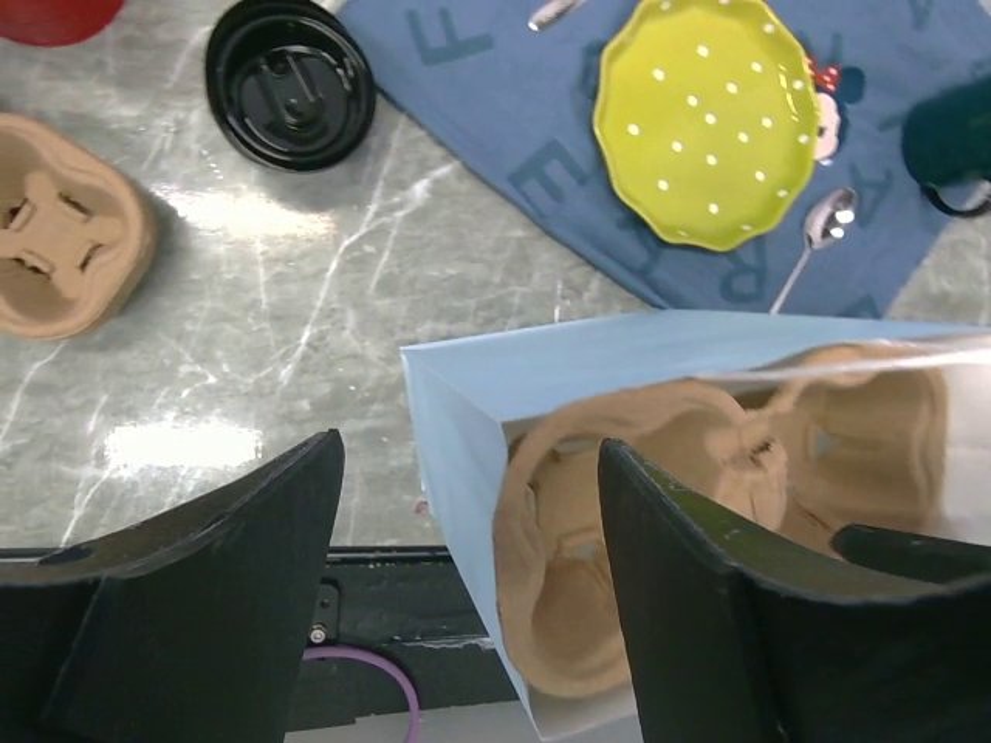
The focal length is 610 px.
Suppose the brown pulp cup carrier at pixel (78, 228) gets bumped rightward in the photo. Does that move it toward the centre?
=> yes
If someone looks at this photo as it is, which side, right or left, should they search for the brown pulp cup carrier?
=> left
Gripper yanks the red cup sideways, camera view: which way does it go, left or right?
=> right
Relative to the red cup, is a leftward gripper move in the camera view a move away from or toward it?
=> toward
